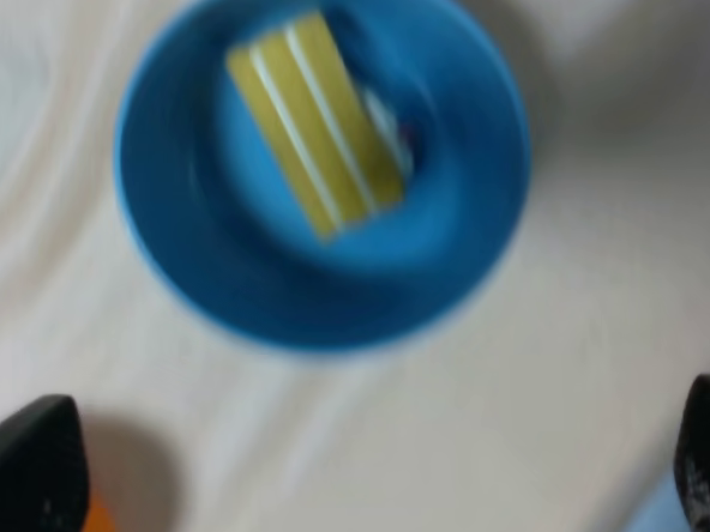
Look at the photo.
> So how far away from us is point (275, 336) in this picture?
0.221 metres
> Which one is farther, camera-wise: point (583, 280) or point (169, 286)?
point (583, 280)
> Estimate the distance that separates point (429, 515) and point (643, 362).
0.099 metres
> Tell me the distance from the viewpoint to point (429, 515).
0.284 metres
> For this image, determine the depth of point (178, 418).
0.267 metres
